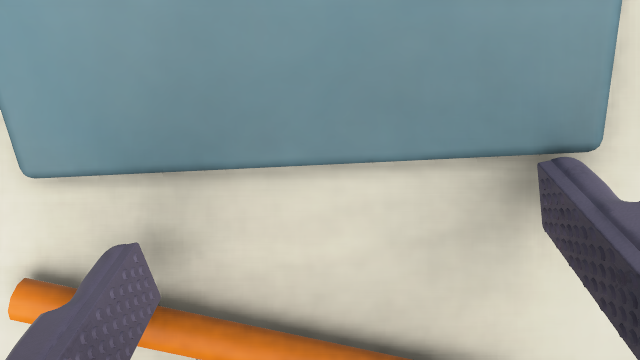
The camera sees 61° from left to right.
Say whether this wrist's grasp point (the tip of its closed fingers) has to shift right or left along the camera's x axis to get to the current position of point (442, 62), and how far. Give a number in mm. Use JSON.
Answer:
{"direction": "right", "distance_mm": 25}

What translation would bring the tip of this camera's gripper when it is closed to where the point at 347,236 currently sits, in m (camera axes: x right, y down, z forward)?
(0.004, 0.002, 0.014)

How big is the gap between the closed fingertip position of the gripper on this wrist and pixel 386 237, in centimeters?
2.0

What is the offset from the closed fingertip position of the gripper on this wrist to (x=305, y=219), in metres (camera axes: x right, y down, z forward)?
(-0.009, -0.003, 0.012)

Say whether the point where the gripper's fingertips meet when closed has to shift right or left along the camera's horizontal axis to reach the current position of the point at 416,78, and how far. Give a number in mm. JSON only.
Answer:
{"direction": "right", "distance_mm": 19}

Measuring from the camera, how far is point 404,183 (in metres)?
0.157

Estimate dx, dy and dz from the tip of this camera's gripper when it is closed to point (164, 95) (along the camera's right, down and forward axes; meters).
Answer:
(-0.045, -0.037, -0.011)

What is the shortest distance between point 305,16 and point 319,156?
0.119ft

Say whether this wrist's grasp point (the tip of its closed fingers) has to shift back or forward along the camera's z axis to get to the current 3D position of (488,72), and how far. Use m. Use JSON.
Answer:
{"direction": "back", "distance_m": 0.019}

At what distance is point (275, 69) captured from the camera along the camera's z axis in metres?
0.136

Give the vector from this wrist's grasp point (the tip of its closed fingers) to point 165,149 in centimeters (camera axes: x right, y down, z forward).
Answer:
(-4.6, -2.3, -0.5)

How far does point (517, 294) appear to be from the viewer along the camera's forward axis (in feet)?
0.559

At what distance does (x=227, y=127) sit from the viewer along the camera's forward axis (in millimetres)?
143

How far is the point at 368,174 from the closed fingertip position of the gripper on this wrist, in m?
0.020

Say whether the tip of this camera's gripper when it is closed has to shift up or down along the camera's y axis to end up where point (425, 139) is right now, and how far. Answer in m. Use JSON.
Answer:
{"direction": "up", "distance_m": 0.026}

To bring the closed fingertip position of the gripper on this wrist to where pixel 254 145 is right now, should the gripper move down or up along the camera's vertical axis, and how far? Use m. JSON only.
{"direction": "up", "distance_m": 0.024}

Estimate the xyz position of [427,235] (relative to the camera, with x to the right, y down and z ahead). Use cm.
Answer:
(3.2, 1.7, 16.4)

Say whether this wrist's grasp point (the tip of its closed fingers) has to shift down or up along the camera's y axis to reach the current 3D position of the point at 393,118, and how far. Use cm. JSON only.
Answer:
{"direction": "up", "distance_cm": 3.1}

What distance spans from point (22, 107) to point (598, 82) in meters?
0.147

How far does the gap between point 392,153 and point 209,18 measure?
57 mm
